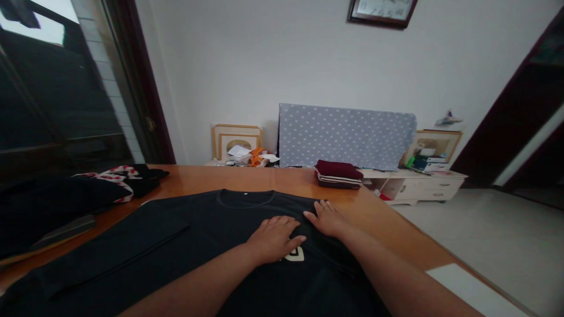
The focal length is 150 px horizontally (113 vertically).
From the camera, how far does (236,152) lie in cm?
151.6

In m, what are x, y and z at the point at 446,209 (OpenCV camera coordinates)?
(2.264, 0.924, 1.980)

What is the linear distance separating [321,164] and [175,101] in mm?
1478

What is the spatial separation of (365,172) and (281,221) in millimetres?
1486

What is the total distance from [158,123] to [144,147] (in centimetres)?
32.5

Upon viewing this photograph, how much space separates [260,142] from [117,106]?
1129mm

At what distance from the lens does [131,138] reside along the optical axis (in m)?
1.350

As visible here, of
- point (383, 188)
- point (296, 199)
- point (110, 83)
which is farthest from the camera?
point (383, 188)

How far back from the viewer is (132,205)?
19.96 inches

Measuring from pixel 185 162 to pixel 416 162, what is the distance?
2.683 m

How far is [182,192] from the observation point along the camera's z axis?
1.917ft

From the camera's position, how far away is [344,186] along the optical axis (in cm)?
66.3

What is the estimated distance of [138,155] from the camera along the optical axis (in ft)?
4.679

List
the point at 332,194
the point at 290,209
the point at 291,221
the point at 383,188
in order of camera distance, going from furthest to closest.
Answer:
the point at 383,188, the point at 332,194, the point at 290,209, the point at 291,221

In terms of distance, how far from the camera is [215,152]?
164.8 cm

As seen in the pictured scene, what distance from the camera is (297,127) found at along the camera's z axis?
131.1cm

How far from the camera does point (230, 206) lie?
0.497 metres

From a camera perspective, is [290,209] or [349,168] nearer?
[290,209]

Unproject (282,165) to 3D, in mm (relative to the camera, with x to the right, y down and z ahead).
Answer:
(9, 94, 1461)

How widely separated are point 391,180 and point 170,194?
1785 millimetres

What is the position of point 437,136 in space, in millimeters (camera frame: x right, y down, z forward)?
(1930, -357, 1809)

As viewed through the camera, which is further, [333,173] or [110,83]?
[110,83]

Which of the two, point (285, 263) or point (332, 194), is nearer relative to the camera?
point (285, 263)
